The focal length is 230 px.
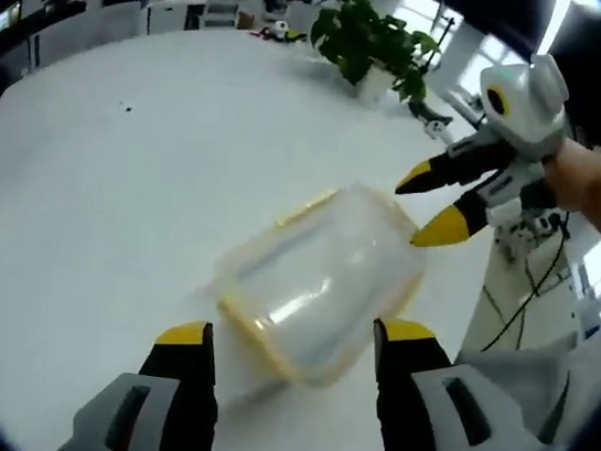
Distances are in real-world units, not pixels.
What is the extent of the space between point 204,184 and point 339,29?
1.648 ft

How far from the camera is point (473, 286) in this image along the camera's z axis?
0.317m

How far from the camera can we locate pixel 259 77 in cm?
45.0

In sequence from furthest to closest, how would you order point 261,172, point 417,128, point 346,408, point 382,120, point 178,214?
point 417,128 > point 382,120 > point 261,172 > point 178,214 > point 346,408

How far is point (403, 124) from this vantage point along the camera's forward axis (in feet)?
1.889

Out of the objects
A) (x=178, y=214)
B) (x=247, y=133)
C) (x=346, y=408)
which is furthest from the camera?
(x=247, y=133)

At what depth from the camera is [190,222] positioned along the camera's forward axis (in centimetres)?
21.9

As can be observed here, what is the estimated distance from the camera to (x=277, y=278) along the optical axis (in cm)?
21.9

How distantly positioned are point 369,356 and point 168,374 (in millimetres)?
204

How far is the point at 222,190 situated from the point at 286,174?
0.089 meters

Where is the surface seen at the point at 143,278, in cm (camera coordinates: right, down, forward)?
(-14.0, 4.9, 17.3)

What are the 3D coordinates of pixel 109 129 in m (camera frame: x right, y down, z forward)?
(-0.283, -0.139, 0.239)

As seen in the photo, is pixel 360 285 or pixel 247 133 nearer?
pixel 360 285

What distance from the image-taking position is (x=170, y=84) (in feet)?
1.115

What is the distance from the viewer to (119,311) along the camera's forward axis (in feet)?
0.484

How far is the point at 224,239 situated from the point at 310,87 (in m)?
0.455

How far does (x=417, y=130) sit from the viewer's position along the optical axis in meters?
0.595

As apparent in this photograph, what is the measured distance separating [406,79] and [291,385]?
0.668 meters

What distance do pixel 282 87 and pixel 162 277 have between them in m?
0.452

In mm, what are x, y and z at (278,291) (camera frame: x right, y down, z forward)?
(-20, 62, 212)

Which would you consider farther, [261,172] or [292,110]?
[292,110]

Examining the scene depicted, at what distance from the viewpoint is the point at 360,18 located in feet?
1.238

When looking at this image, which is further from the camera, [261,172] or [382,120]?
[382,120]
